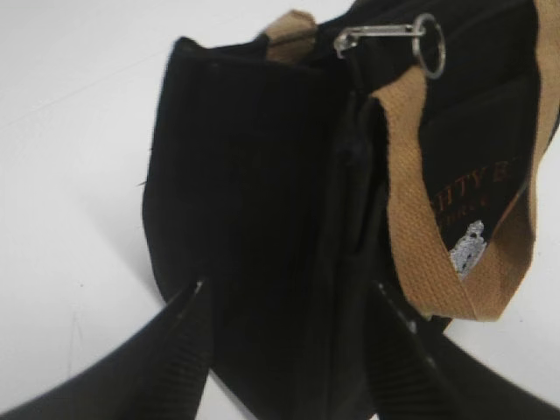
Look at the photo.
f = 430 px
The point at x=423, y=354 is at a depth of 8.1 centimeters.
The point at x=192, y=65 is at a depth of 17.0 centimeters.
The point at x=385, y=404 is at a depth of 9.9 centimeters.
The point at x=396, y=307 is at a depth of 9.9 centimeters.
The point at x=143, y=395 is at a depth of 6.8 centimeters.
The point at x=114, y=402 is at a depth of 6.4 centimeters.
